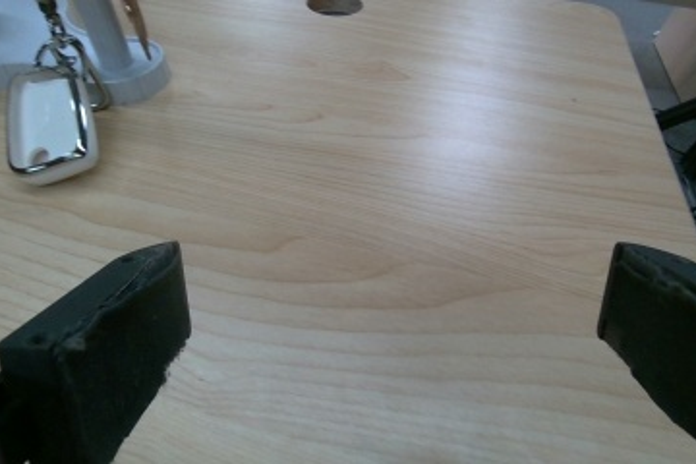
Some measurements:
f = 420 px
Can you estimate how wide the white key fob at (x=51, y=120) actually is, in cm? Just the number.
4.1
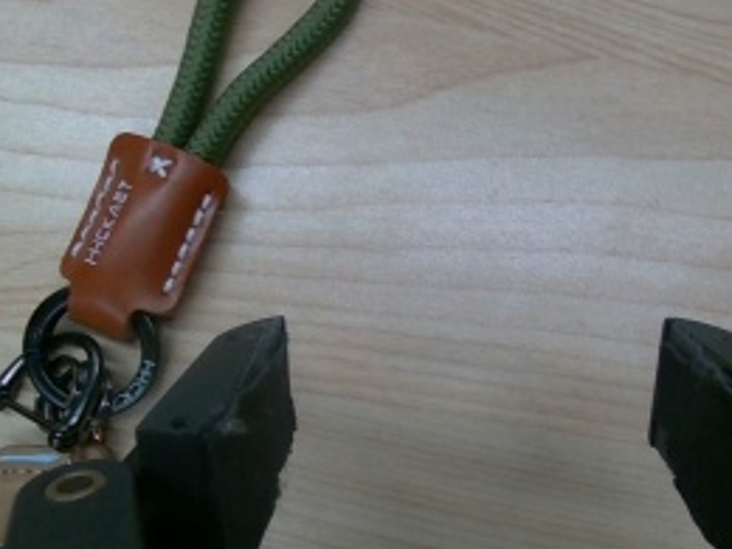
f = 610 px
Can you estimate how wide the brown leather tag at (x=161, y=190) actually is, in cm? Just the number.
2.3
